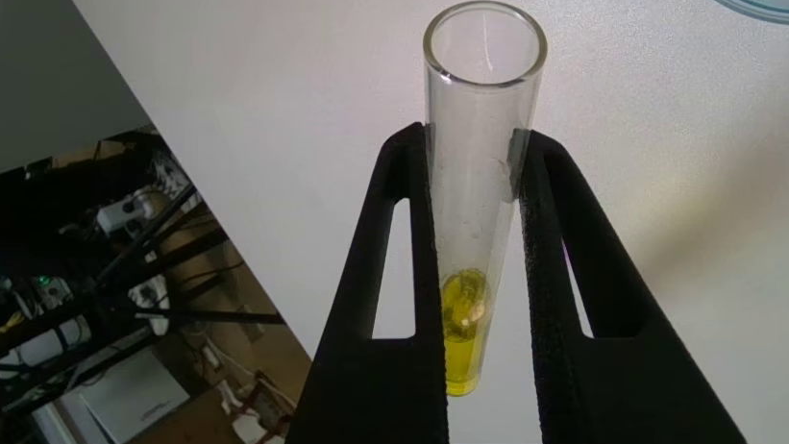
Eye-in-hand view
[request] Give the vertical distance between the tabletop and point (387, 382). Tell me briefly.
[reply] Its height is 18.9 centimetres.
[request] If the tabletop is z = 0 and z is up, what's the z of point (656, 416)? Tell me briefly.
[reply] Its height is 17.5 centimetres.
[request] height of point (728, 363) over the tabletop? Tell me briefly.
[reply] Its height is 0.0 centimetres.
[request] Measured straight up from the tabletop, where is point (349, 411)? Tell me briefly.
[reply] Its height is 19.5 centimetres.
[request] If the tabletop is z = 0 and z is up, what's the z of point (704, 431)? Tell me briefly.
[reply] Its height is 17.3 centimetres.
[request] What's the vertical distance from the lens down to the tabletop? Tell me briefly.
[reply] The camera is at 23.3 centimetres.
